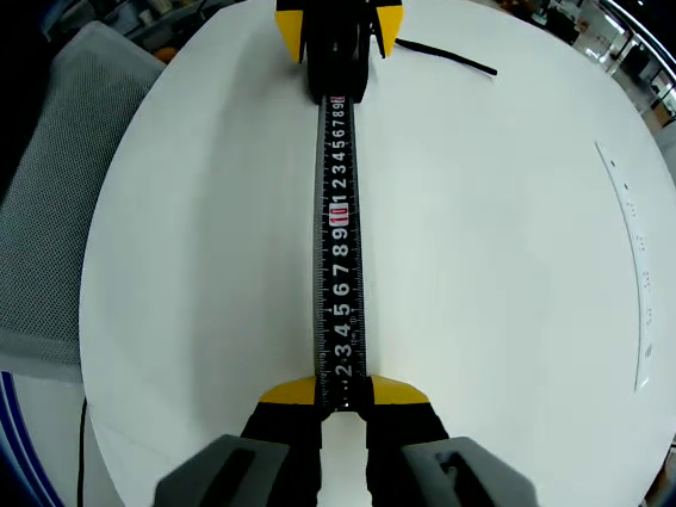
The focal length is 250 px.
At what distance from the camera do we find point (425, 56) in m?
0.190

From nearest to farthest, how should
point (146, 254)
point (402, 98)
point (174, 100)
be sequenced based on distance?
point (146, 254) → point (402, 98) → point (174, 100)

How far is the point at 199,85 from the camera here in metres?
0.200

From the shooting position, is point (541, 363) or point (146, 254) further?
point (146, 254)

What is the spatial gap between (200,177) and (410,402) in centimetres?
19.0

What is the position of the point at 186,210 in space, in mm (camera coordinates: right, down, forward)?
(-109, -31, 156)

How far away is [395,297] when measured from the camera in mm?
133

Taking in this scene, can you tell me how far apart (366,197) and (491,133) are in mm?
125

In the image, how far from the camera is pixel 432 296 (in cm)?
13.2

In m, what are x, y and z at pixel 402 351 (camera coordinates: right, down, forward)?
(0.034, 0.052, 0.125)

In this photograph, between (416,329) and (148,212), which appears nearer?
(416,329)

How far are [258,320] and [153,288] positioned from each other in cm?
8.8

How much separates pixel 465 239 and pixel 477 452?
0.396ft

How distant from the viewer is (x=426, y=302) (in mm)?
131

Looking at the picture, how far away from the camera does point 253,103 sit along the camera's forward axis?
18.0 centimetres

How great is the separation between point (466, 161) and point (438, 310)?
0.347 feet

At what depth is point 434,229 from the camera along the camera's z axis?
0.463 feet

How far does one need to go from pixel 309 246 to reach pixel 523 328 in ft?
0.472

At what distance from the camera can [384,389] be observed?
0.289ft

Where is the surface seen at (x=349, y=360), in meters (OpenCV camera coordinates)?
(0.005, 0.050, 0.110)

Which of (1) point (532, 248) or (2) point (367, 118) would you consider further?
(2) point (367, 118)

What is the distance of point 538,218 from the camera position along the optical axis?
13.9 cm

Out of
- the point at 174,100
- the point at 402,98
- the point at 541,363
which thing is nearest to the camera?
the point at 541,363
